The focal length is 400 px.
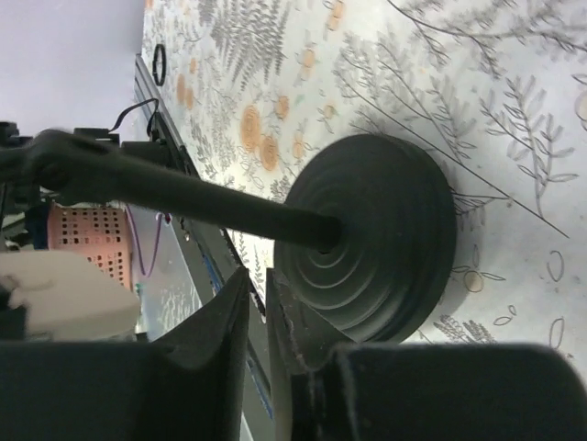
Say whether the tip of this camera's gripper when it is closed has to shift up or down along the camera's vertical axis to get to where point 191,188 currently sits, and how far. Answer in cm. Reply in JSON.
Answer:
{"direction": "up", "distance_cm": 3.3}

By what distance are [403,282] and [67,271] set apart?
0.501ft

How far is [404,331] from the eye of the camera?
189mm

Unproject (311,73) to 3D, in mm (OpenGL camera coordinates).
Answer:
(11, 96, -263)

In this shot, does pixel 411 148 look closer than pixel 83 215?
Yes

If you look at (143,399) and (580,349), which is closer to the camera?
(143,399)

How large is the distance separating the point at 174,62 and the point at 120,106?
324 mm

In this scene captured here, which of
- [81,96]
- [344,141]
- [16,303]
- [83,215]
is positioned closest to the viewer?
[16,303]

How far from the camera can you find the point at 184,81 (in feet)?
1.605

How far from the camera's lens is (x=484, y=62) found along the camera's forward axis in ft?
0.539

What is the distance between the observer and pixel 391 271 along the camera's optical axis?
0.184 metres

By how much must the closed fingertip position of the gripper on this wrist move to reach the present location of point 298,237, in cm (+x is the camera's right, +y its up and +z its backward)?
(1.5, 1.2, -4.4)

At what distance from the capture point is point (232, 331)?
0.310 feet

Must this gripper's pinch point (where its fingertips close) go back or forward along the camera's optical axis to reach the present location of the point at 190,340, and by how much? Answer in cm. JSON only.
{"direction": "back", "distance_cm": 7.3}

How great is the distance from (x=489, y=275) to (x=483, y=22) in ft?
0.331

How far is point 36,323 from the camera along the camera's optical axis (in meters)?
0.135

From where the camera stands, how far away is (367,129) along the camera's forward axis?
0.223 meters

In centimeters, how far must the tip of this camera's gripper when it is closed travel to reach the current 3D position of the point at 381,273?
6.6

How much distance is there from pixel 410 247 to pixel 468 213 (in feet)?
0.091

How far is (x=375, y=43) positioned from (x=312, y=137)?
0.073 metres

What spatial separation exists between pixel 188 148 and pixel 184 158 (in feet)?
0.073

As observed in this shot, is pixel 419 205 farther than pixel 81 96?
No

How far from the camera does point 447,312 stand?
0.187 m

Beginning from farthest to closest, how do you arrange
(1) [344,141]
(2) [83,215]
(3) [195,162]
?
(2) [83,215]
(3) [195,162]
(1) [344,141]

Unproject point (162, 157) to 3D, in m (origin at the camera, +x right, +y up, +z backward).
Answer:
(-0.180, 0.086, -0.534)

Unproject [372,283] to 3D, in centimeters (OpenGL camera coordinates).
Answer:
(3.7, -3.0, -19.0)

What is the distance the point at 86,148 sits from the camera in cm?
13.0
